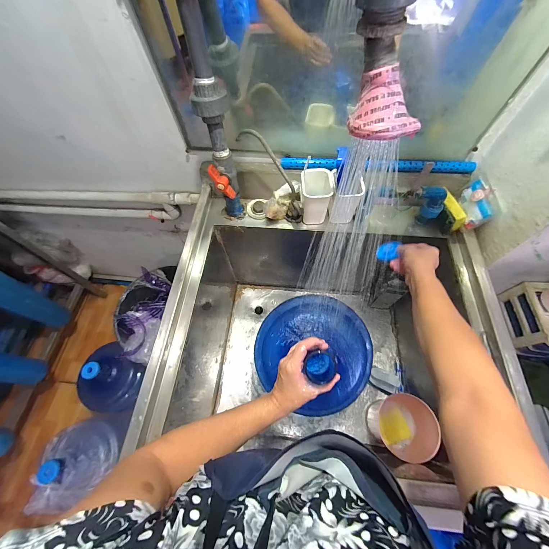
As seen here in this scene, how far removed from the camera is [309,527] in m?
0.221

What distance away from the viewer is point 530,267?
0.612 metres

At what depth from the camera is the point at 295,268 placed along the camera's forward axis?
3.381 feet

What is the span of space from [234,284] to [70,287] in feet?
3.962

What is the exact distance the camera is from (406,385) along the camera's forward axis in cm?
84.7

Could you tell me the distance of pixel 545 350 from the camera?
2.032ft

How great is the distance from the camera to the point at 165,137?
0.682 metres

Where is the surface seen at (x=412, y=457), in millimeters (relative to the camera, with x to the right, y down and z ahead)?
(377, 502, 690)

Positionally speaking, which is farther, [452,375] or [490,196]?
[490,196]

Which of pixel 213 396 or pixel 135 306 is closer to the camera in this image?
pixel 213 396

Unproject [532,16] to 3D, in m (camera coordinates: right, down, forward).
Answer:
(0.545, -0.545, 0.533)

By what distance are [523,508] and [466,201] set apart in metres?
0.638

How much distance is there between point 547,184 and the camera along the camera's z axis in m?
0.472

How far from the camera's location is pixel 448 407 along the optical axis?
308mm

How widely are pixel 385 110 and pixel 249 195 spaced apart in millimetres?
543

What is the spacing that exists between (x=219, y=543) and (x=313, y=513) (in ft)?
0.294

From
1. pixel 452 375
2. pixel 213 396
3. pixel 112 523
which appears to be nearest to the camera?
pixel 112 523

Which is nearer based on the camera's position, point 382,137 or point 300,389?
point 382,137

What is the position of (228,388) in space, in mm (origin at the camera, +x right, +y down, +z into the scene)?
(-157, 392, 868)

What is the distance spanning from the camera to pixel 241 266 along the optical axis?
3.505 feet

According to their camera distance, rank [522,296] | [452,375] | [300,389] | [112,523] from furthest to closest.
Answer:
[522,296]
[300,389]
[452,375]
[112,523]

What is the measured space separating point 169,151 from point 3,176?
851 millimetres

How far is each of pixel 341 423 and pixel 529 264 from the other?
67.1 centimetres
